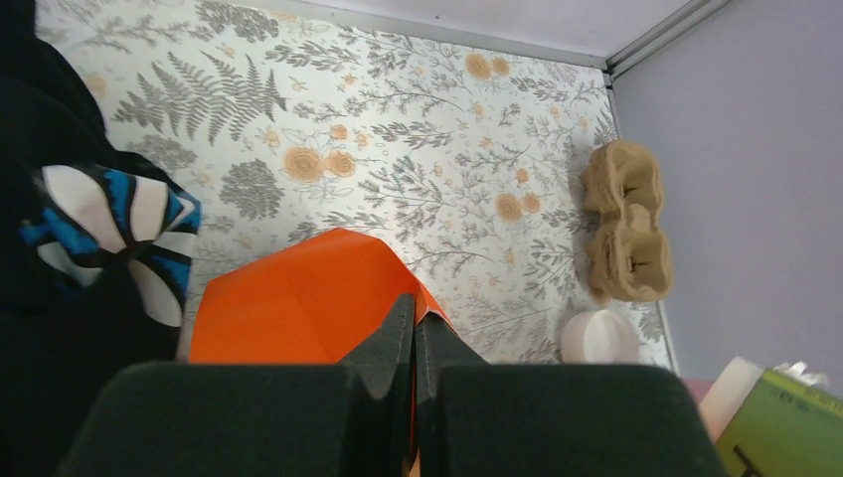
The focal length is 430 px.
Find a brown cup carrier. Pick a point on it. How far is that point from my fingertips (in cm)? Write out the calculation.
Where the fingertips would meet: pixel (417, 297), depth: about 14.9 cm
Brown cup carrier: pixel (624, 273), depth: about 53.0 cm
Ahead = object depth - fingertip depth = 53.0 - 14.9 = 38.1 cm
Right of the fingertips: about 25.3 cm
Down from the fingertips: about 1.9 cm
Total distance = sqrt(ahead^2 + right^2 + down^2) = sqrt(38.1^2 + 25.3^2 + 1.9^2) = 45.8 cm
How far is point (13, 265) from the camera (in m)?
0.263
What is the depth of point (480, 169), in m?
0.551
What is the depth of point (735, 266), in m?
0.614
